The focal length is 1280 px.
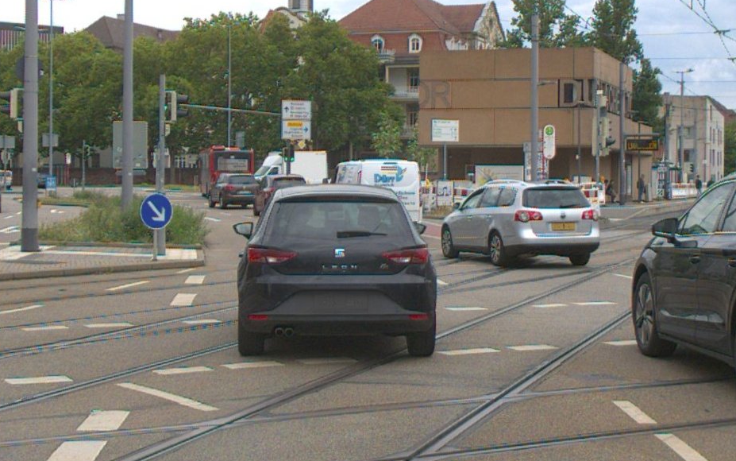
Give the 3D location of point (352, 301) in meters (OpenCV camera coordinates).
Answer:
(-0.13, 0.54, 10.31)

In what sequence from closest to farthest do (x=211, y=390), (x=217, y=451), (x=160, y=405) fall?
(x=217, y=451) < (x=160, y=405) < (x=211, y=390)

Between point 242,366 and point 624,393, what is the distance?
310cm

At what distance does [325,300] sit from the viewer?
1022 cm

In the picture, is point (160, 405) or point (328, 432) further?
point (160, 405)

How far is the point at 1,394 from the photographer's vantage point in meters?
9.07

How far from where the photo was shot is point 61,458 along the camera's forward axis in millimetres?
7015

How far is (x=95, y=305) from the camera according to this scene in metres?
15.2

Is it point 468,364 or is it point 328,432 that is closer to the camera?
point 328,432

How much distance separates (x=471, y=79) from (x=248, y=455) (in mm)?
59002

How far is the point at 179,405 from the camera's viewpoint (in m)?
8.80

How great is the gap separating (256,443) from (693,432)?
8.70 ft

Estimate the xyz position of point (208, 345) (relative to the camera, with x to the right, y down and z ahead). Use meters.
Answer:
(-1.46, 1.00, 11.81)

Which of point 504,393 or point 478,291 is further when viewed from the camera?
point 478,291

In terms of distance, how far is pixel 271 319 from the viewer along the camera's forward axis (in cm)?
1026

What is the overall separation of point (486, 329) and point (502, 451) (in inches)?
227

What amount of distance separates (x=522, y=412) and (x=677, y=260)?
9.24 ft

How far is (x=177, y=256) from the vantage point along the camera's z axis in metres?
25.0

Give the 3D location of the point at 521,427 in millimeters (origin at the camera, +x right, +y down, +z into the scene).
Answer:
(958, 1165, 8033)

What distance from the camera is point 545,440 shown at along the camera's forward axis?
7545mm

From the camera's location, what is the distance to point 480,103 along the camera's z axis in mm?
65133

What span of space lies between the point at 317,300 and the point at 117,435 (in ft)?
9.19

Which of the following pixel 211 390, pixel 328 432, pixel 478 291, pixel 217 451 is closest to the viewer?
pixel 217 451
